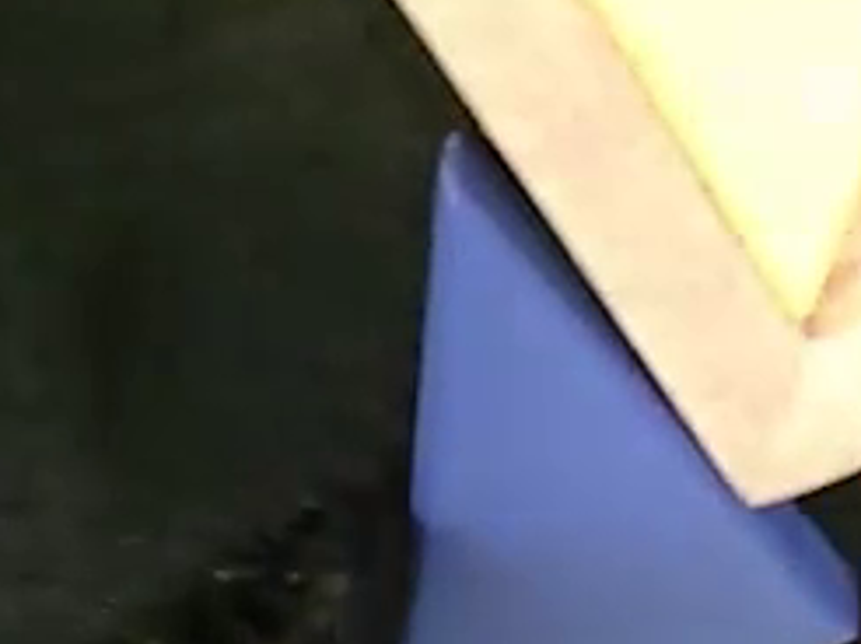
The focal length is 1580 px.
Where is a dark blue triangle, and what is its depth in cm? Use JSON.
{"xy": [579, 526], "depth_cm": 11.2}
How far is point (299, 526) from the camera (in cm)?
11.4
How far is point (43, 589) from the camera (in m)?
0.126
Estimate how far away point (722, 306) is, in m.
0.104
